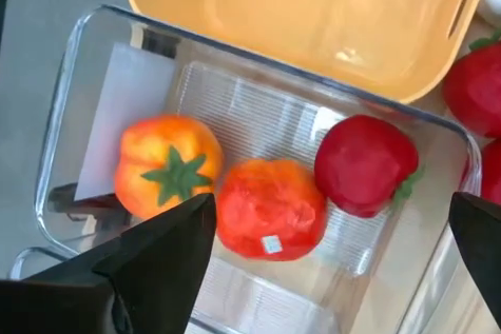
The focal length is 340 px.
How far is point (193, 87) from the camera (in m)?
0.292
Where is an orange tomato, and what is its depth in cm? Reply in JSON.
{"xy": [170, 163], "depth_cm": 23.0}
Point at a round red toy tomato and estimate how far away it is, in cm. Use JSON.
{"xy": [367, 153], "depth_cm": 20.4}
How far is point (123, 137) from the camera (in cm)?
23.6
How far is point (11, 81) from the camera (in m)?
1.347
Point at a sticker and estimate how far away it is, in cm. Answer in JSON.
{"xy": [271, 242], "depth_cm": 22.3}
